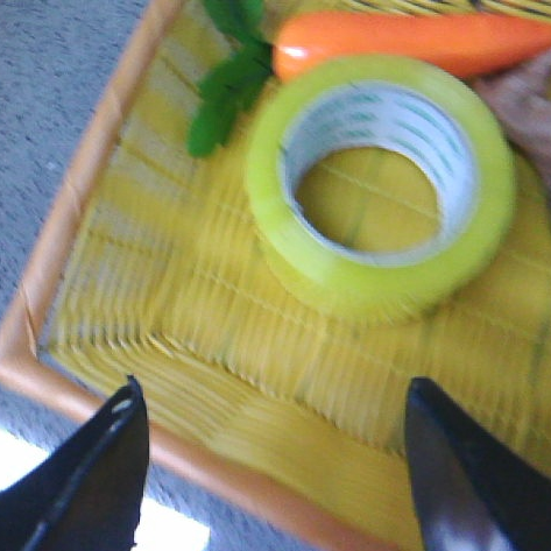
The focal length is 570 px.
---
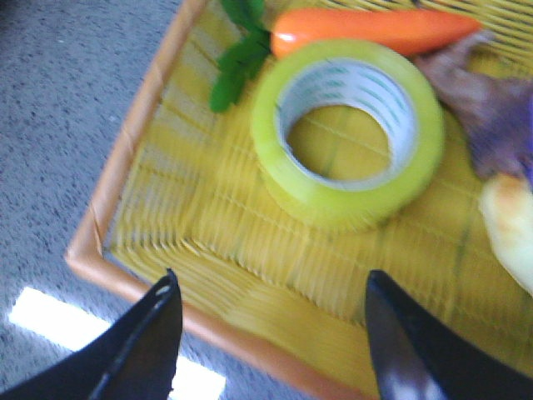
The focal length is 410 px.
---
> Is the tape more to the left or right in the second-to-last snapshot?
right
